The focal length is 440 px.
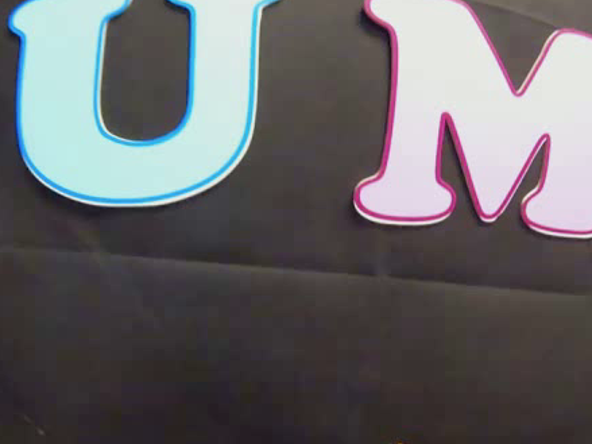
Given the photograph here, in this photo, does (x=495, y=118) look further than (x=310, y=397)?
No

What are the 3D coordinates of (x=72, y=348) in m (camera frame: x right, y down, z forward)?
(-0.293, 0.181, 0.500)

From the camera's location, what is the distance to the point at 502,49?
0.445 metres

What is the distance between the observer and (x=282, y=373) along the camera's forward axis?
1.689 feet

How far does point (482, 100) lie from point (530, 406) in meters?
0.497

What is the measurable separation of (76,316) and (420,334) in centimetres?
43.1

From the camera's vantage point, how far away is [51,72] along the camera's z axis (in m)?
0.434

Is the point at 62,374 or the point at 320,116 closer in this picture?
the point at 320,116

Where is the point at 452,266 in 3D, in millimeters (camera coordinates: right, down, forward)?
(185, 56, 498)

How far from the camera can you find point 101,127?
1.475ft

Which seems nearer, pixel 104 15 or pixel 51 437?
pixel 104 15

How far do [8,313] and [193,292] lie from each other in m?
0.268

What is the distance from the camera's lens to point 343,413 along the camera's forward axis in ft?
1.741

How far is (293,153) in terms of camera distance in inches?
18.41

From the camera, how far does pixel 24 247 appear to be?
0.472m

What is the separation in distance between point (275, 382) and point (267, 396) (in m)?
0.026

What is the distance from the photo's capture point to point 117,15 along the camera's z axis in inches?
16.80

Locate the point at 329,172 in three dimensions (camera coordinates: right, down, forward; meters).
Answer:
(0.036, -0.062, 0.473)

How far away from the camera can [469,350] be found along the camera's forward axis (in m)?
0.519

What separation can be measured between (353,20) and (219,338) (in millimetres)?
447

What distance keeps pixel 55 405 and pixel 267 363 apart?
1.084 feet
